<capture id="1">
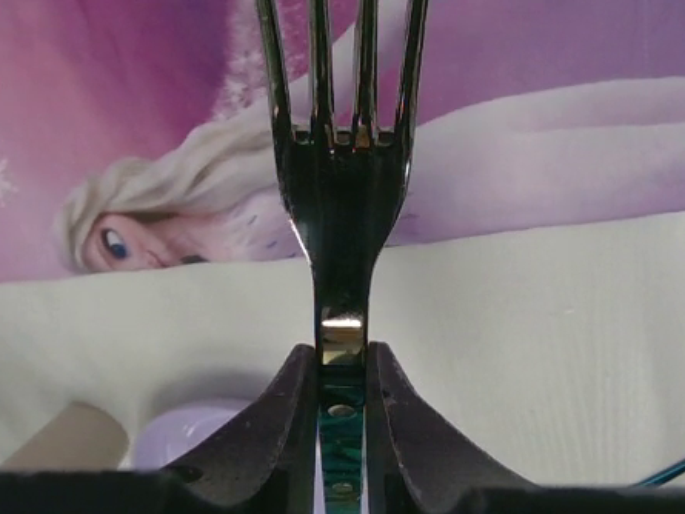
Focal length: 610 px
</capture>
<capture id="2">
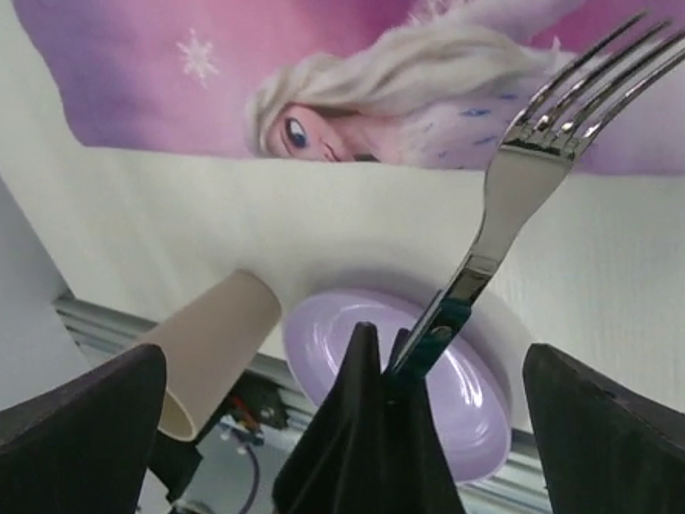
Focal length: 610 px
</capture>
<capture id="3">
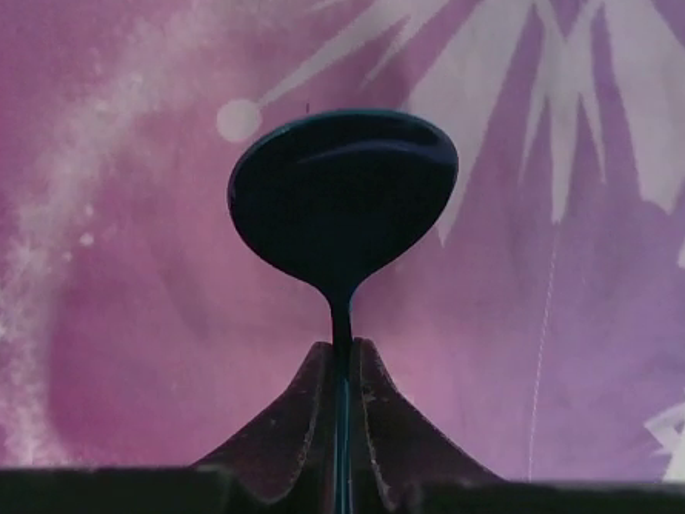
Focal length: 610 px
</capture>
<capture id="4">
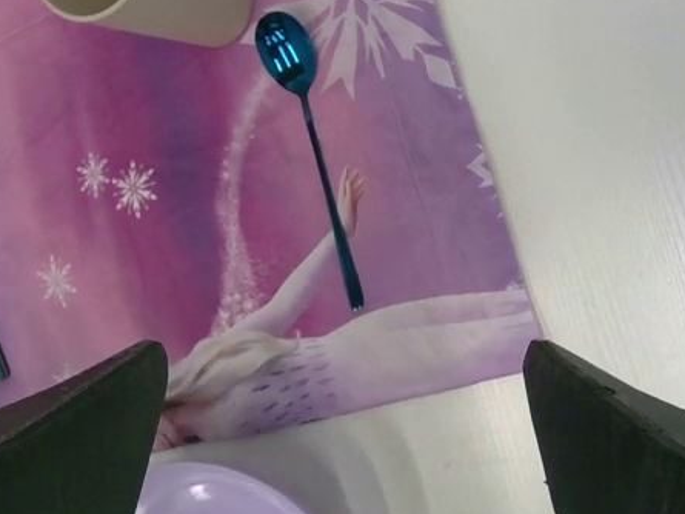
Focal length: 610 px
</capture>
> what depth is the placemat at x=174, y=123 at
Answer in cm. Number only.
46.2
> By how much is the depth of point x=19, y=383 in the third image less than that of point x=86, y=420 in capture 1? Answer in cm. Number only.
28.9
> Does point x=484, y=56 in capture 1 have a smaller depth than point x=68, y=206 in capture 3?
No
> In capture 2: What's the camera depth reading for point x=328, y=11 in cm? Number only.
31.8
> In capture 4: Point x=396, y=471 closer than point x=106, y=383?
No
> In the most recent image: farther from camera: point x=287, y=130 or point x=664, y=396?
point x=287, y=130
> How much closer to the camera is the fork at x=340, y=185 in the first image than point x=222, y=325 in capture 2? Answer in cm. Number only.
37.1
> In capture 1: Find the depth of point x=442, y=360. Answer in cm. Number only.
34.2
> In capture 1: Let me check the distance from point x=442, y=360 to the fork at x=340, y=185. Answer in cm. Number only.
24.8
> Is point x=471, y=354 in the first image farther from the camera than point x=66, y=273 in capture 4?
No
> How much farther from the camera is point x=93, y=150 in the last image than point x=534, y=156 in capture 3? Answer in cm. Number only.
36.2
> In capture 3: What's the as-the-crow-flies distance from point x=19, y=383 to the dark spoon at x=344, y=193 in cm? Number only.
11.1
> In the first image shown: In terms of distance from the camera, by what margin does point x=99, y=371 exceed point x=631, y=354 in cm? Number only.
13.4
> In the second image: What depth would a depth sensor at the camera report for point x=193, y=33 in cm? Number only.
38.5
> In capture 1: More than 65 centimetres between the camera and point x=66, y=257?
No
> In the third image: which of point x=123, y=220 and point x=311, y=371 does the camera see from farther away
point x=123, y=220
